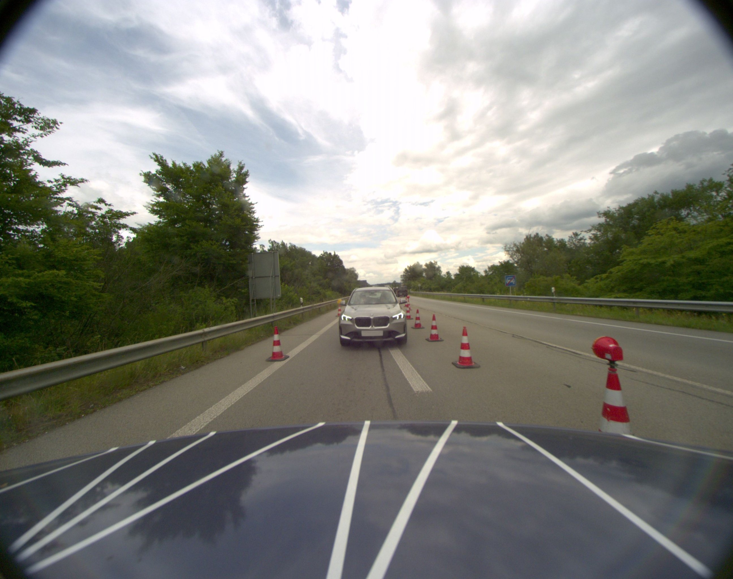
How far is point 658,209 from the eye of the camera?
49.6 metres

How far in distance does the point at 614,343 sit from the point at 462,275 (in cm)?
5656

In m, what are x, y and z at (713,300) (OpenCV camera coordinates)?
(14.49, 0.33, 10.80)

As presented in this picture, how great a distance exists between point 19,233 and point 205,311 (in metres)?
4.68

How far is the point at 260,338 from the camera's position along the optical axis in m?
9.02

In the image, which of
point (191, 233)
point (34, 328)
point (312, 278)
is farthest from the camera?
point (312, 278)

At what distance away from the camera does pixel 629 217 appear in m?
57.7

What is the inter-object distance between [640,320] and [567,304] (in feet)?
10.9

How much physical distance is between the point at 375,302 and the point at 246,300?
10.2 metres

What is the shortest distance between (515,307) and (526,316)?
465cm

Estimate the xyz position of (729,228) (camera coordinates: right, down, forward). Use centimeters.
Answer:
(1654, -295, 1179)

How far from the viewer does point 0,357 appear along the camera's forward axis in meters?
4.29

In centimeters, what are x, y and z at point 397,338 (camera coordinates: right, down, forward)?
(75, 118, 654)

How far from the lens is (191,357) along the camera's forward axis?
584cm

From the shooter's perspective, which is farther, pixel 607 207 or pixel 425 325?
pixel 607 207

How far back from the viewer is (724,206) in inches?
542

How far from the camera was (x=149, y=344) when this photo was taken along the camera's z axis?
24.9 feet

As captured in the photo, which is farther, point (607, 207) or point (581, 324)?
point (607, 207)

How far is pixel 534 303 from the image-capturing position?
1749cm

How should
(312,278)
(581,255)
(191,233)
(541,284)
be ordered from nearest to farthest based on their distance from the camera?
(191,233), (541,284), (312,278), (581,255)

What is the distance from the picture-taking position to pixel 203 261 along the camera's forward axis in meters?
14.0

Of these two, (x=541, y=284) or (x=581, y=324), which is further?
(x=541, y=284)

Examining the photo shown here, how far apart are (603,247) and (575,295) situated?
4502 centimetres
